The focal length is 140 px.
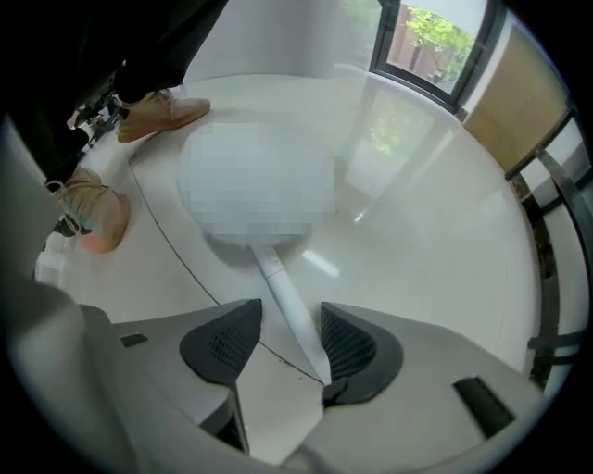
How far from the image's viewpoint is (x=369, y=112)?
0.279 metres
